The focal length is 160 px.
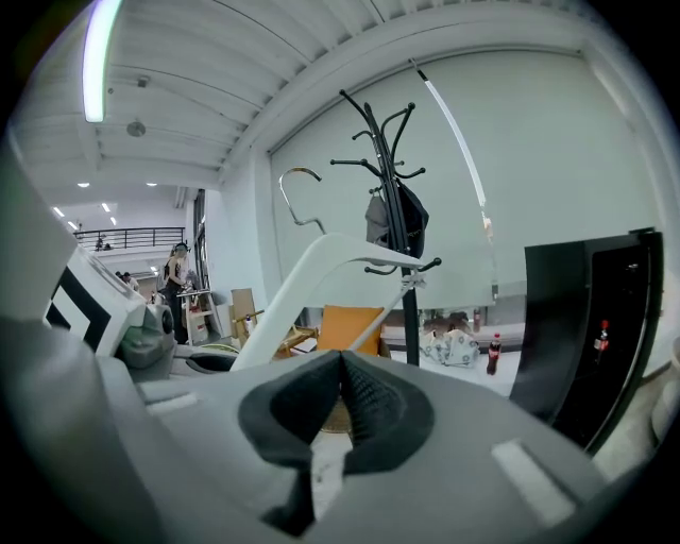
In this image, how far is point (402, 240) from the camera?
1.654 feet

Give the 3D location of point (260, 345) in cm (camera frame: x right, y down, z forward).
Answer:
(-6.5, 5.9, 11.4)

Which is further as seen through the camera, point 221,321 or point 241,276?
point 221,321

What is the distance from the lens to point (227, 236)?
201.2cm

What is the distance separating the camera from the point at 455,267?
781 mm

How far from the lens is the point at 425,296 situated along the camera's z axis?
88.3 cm

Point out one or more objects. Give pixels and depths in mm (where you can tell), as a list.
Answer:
- hook [284, 190]
- coat stand [411, 327]: 508 mm
- hanger [394, 222]

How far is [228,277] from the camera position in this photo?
209.3 centimetres

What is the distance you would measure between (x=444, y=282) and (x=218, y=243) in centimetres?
309.1

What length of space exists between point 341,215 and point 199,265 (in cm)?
590.9

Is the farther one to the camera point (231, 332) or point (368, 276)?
point (231, 332)

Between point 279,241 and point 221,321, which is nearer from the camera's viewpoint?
point 279,241

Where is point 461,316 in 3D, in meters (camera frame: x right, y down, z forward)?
(0.932, 0.344, 1.059)

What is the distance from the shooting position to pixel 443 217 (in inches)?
31.20

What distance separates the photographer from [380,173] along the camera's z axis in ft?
1.600

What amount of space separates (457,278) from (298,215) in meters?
1.348

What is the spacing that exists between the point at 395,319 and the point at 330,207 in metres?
1.057

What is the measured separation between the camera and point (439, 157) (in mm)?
753
